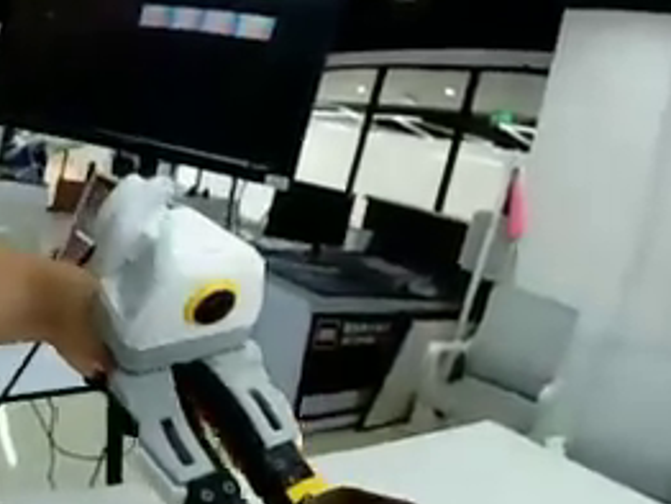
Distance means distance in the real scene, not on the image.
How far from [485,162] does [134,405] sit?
386.3 centimetres

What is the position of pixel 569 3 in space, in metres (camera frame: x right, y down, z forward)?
(1.363, -1.548, 2.826)

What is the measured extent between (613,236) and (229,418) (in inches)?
100.64

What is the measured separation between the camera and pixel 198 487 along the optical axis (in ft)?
0.73

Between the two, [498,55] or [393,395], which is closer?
[393,395]

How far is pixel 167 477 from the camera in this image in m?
0.22

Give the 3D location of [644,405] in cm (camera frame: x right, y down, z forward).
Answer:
(90.3, 45.1, 136.5)

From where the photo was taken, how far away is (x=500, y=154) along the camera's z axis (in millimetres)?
3749

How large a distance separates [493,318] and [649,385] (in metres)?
1.28

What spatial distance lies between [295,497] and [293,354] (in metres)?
2.19

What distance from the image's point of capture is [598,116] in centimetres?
252.2

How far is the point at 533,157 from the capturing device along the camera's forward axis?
9.082 ft

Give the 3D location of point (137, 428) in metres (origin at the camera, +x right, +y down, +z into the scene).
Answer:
(-0.097, 0.081, 0.236)

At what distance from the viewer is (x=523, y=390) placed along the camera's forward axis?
7.903ft

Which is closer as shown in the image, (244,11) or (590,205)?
(244,11)

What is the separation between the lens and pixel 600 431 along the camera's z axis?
1.39m

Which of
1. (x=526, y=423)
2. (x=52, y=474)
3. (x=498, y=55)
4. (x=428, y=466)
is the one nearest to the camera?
(x=428, y=466)

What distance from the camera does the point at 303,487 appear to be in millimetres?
244

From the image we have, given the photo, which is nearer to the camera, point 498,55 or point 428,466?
point 428,466

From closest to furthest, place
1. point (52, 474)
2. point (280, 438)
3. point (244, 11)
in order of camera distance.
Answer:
1. point (280, 438)
2. point (244, 11)
3. point (52, 474)

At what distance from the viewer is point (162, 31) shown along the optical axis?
0.68 meters

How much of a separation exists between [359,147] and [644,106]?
2.84m

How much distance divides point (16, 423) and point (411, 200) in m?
3.27
